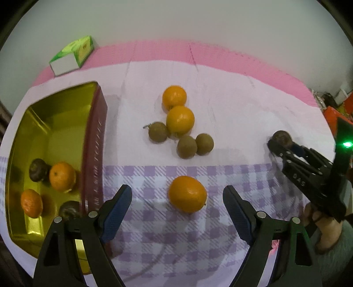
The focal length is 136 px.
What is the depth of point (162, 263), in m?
0.111
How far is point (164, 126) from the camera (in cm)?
16.3
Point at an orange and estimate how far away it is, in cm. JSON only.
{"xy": [187, 193], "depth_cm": 12.1}
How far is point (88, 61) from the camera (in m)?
0.262
